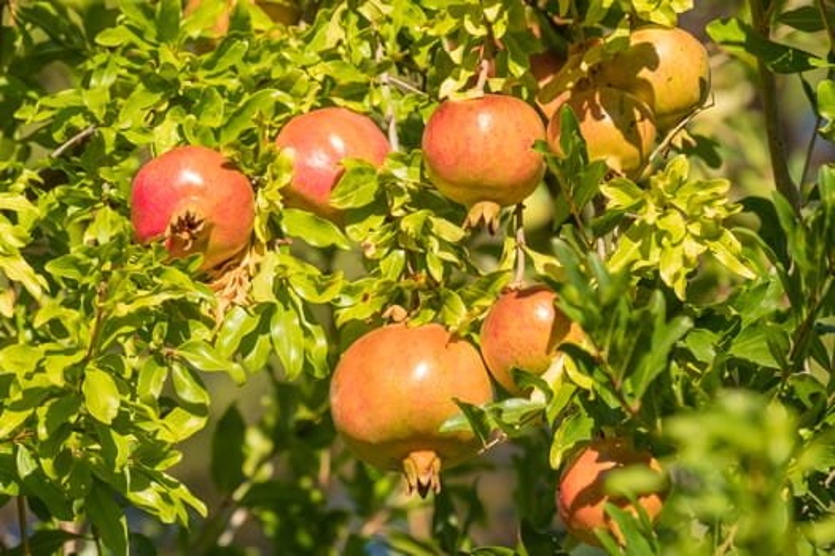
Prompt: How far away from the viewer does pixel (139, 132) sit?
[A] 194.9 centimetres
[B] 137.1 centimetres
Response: B

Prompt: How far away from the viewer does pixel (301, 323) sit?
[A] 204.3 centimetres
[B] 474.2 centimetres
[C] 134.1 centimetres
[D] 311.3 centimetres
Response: C

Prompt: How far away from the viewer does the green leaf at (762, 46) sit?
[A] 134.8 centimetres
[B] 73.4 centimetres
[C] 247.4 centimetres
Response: A

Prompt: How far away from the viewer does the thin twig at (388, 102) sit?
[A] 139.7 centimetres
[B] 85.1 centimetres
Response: A

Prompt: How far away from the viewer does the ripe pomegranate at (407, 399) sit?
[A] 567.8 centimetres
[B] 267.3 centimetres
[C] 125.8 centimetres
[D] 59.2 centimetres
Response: C

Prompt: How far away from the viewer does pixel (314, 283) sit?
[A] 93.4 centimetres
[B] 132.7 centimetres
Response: B

